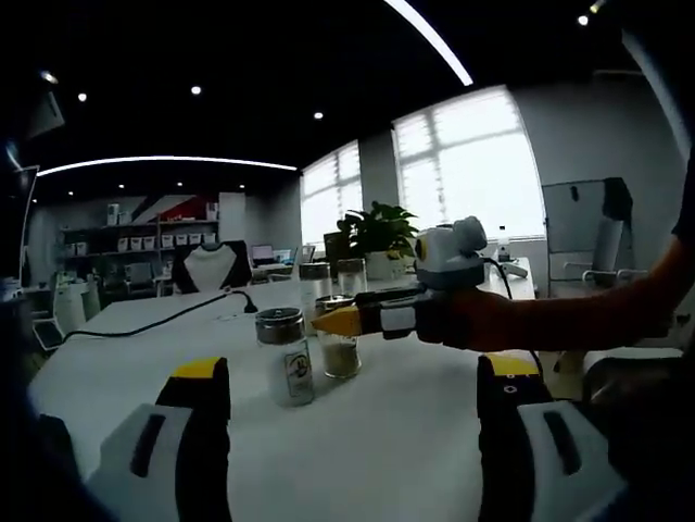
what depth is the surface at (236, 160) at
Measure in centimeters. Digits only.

326.5

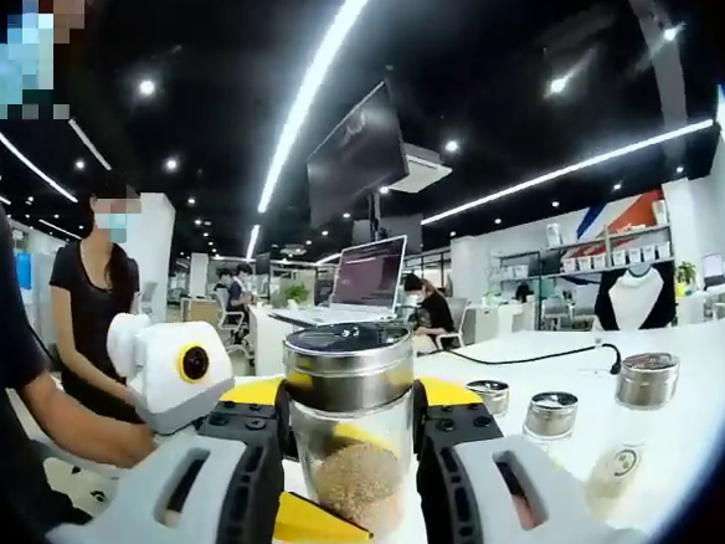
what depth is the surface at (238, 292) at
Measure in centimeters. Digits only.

337.3

